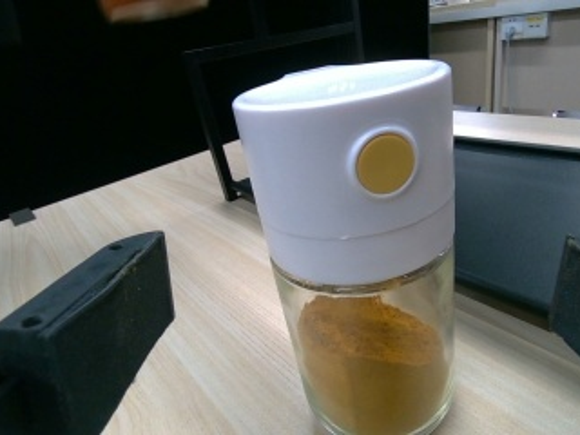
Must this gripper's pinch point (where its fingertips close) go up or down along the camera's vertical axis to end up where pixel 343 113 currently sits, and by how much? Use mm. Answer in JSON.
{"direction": "up", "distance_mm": 30}

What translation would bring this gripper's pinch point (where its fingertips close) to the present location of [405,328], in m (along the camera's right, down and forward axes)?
(0.017, 0.027, 0.005)

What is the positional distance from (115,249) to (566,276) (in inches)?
3.80

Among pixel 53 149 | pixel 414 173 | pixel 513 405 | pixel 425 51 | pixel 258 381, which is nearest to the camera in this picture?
pixel 414 173

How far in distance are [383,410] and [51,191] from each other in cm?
102.4

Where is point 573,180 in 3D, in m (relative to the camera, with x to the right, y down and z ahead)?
(0.217, -0.029, 0.284)

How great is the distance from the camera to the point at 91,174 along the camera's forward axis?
1002 millimetres

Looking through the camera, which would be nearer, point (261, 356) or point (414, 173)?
point (414, 173)

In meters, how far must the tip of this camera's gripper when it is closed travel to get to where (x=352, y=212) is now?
0.016

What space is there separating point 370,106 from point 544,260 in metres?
0.189

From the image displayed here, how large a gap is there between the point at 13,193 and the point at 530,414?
105.3 centimetres

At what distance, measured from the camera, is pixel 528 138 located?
1.344 feet

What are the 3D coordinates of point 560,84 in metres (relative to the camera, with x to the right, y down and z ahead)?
(0.981, -0.483, 1.341)

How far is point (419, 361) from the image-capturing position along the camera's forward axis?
0.124 metres

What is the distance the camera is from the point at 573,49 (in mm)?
1273

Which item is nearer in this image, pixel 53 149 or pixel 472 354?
pixel 472 354

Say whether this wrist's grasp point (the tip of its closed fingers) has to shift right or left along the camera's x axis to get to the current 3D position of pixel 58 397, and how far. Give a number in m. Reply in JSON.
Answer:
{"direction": "left", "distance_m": 0.052}

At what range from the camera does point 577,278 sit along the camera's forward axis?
0.079m

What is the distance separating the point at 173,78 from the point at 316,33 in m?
0.758

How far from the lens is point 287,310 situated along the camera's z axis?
5.18 inches

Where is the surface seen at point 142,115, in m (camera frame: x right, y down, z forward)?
(-0.373, -0.261, 1.035)

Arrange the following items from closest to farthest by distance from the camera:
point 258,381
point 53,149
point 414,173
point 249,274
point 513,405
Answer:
point 414,173, point 513,405, point 258,381, point 249,274, point 53,149

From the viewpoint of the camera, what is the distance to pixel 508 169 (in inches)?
12.60

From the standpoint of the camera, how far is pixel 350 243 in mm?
101

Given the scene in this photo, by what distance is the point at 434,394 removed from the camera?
13.6cm

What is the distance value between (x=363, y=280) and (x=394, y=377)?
0.041 meters
